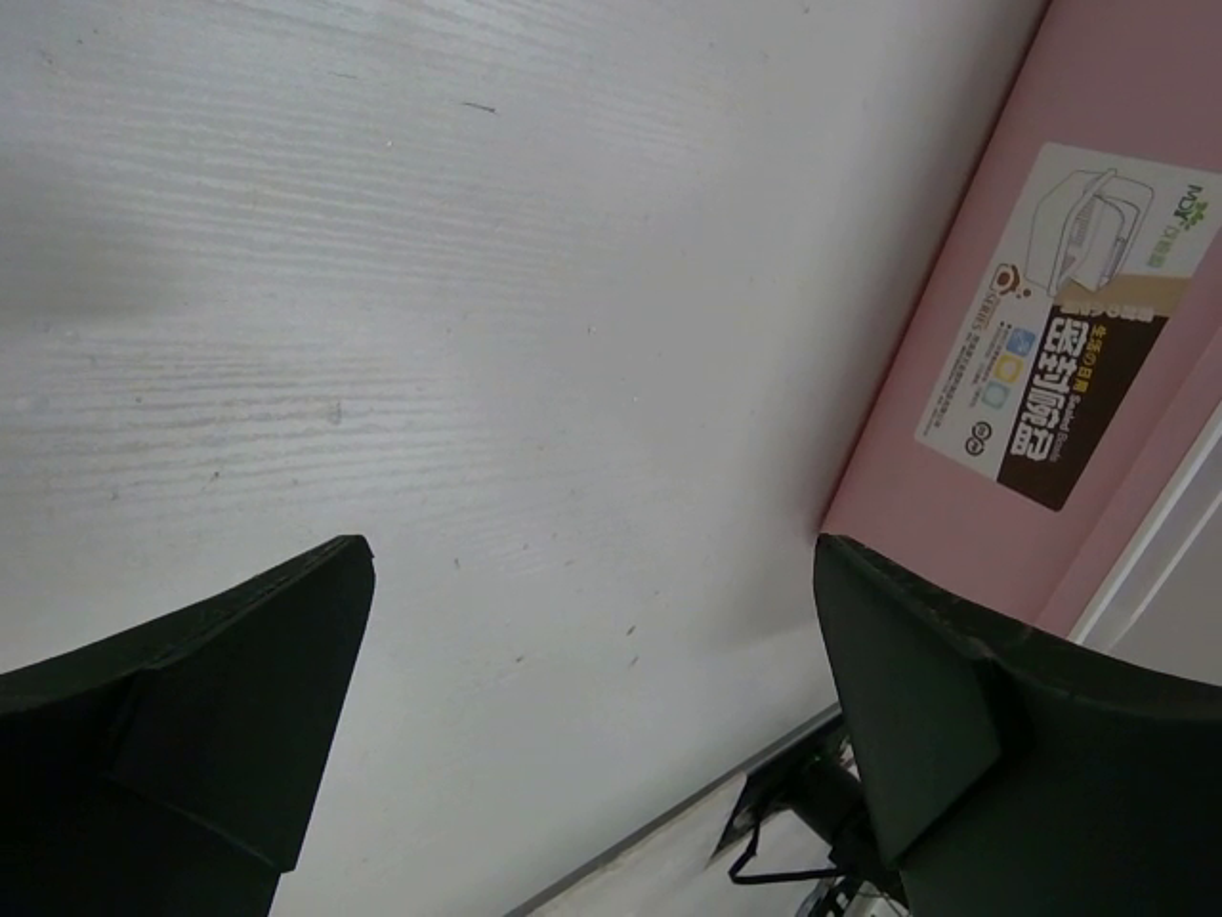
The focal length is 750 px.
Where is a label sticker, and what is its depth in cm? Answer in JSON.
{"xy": [1110, 234], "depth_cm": 31.6}
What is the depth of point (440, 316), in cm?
20.9
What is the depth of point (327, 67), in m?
0.159
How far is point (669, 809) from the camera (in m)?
0.534
